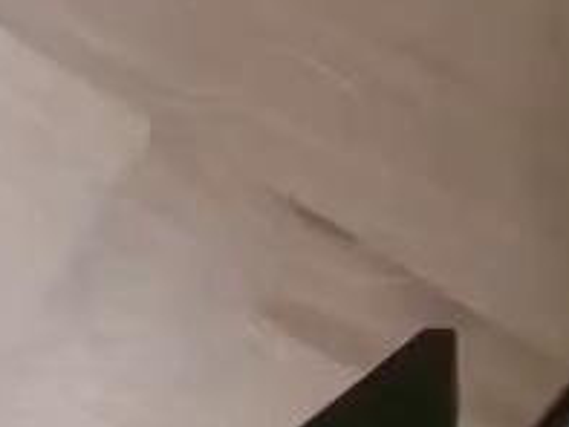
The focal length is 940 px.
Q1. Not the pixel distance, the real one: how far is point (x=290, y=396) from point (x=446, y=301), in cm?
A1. 3.2 cm.

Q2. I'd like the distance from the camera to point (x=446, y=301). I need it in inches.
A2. 5.4 in.

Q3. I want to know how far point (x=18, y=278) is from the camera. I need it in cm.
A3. 15.5 cm.

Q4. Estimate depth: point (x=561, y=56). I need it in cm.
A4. 11.4 cm.

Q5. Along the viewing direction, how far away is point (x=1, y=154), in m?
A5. 0.144 m.

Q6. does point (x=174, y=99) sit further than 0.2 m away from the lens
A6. No.

